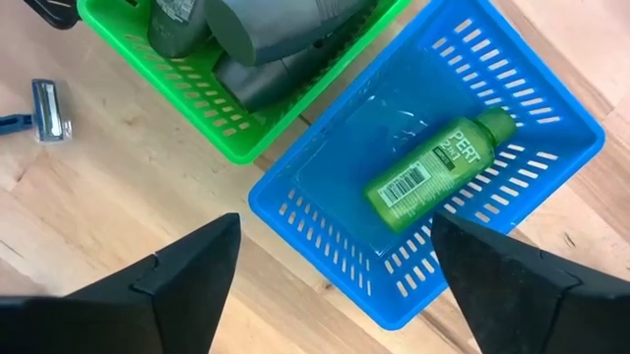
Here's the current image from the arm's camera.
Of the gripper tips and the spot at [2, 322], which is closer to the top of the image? the gripper tips
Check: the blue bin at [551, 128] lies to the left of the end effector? no
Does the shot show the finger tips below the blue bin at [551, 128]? yes
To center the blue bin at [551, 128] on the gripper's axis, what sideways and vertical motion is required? right by 0.118 m; up by 0.020 m
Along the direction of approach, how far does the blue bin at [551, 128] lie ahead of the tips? 0.075 m
